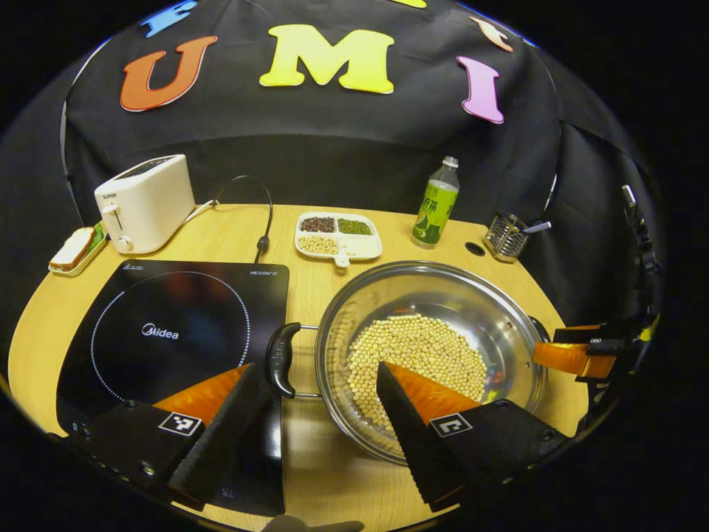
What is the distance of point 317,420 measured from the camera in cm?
17.3

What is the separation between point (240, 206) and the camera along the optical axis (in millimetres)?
506

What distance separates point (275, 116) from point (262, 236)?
331 mm

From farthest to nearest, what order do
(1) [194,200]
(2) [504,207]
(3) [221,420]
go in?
1. (2) [504,207]
2. (1) [194,200]
3. (3) [221,420]

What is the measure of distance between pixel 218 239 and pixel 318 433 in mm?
390

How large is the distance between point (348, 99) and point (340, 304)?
52.8 cm

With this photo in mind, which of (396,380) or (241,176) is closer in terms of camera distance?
(396,380)

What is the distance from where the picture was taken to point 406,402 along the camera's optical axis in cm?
9.5

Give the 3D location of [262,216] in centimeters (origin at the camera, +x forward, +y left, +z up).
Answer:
(47.5, 19.7, 12.3)

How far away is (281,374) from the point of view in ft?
0.50

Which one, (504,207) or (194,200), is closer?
(194,200)

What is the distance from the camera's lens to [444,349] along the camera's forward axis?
25.4 centimetres

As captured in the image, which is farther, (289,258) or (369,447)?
(289,258)

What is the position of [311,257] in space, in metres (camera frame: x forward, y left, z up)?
(0.376, 0.069, 0.016)

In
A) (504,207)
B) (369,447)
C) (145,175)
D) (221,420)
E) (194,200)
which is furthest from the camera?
(504,207)

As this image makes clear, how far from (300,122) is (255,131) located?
0.356 feet

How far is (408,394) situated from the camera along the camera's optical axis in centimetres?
10.3

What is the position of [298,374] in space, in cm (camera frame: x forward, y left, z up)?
(21.1, 5.4, -12.5)

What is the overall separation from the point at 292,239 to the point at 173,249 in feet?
0.75

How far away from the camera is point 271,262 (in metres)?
0.35

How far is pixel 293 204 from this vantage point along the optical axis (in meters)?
0.58

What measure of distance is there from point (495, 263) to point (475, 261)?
0.07 meters

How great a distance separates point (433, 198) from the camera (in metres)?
0.38
